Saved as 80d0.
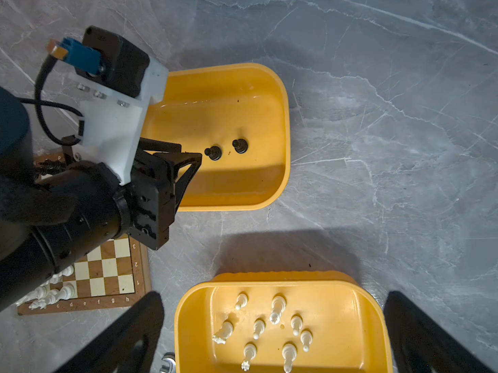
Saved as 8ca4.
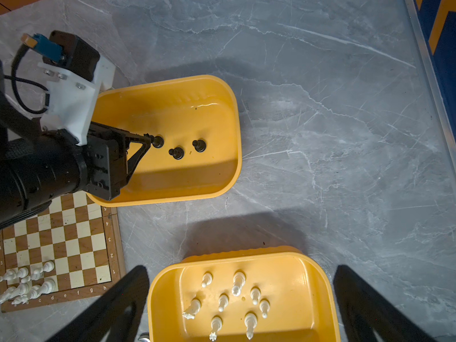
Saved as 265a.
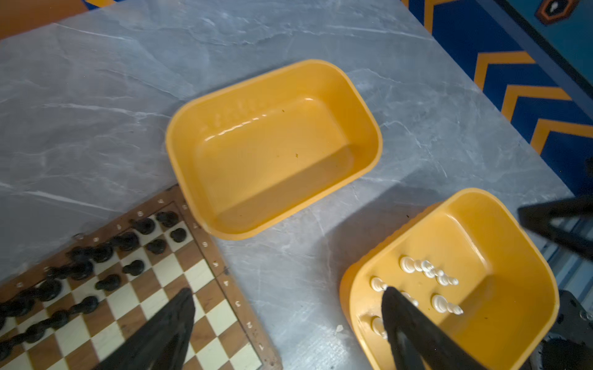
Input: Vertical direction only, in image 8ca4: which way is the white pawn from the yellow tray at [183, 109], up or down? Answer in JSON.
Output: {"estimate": "down"}
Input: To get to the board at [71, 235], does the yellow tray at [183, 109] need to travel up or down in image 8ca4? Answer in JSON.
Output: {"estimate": "down"}
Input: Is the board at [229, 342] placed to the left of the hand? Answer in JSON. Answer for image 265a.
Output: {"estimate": true}
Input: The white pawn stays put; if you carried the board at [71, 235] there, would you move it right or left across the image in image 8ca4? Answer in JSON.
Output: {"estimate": "right"}
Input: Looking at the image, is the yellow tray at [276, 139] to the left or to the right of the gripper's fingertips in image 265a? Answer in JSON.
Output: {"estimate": "left"}
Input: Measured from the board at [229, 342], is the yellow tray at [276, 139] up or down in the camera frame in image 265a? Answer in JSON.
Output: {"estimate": "up"}
